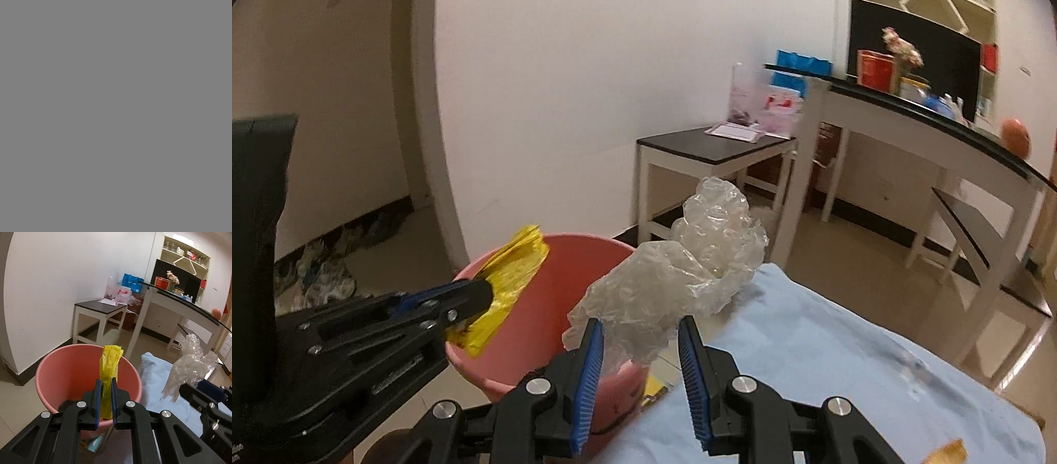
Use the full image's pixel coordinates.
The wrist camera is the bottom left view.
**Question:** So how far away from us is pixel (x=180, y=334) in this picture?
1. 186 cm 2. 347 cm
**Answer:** 1.

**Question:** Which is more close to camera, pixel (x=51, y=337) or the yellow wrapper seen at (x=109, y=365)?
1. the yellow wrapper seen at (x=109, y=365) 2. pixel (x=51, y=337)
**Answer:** 1.

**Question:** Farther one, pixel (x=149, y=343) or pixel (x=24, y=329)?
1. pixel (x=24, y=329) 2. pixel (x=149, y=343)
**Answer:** 2.

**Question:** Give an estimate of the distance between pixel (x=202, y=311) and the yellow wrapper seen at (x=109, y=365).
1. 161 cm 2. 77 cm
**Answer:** 2.

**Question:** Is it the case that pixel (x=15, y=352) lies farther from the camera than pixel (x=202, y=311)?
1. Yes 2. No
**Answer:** 2.

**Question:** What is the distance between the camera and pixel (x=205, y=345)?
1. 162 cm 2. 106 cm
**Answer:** 2.

